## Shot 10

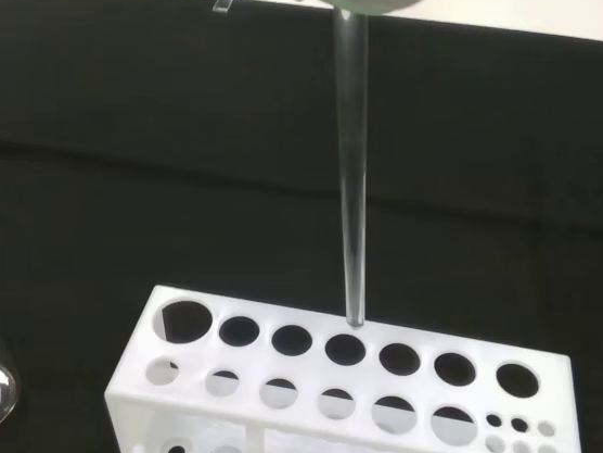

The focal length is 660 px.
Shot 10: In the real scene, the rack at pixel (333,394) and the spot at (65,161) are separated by 36.4 centimetres, point to point.
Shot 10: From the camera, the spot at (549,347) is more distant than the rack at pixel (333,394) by 13.6 centimetres.
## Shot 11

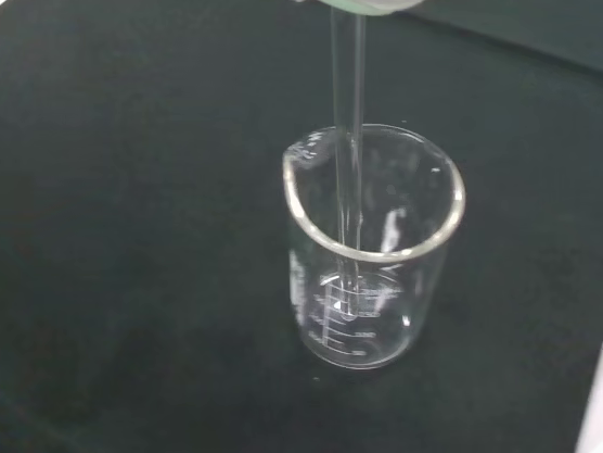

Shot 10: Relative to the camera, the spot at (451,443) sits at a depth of 32.1 centimetres.
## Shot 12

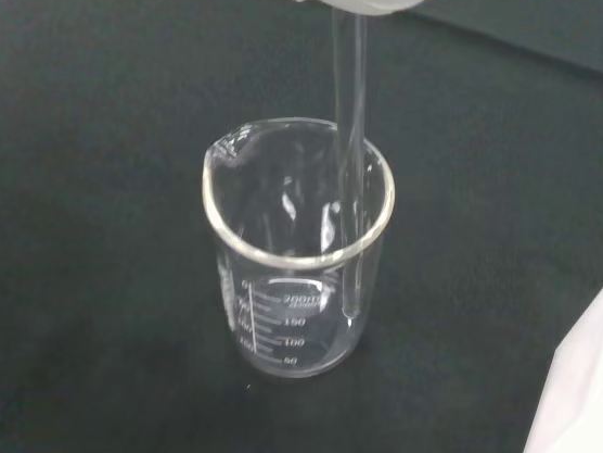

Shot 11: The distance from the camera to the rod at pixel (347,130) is 27.6 centimetres.
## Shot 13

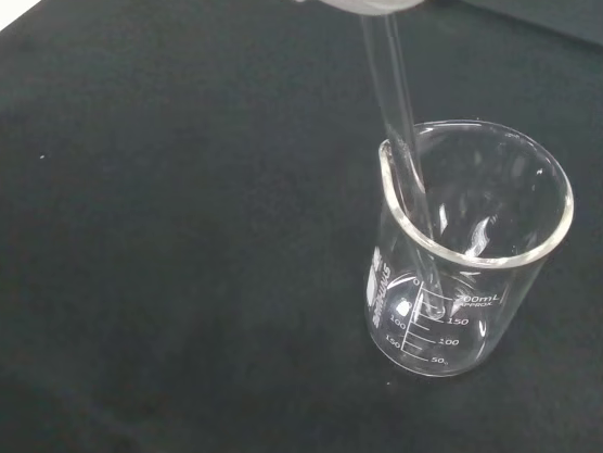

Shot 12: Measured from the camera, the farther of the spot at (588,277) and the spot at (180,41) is the spot at (180,41).
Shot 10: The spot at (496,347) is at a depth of 35.3 centimetres.
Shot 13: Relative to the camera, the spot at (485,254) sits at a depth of 28.9 centimetres.
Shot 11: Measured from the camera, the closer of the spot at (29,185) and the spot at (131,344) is the spot at (131,344).
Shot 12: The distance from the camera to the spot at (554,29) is 45.1 centimetres.
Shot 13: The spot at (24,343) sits 30.4 centimetres from the camera.
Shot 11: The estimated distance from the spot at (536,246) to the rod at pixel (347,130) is 14.6 centimetres.
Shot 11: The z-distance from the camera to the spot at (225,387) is 30.6 centimetres.
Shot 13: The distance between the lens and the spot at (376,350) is 30.6 centimetres.
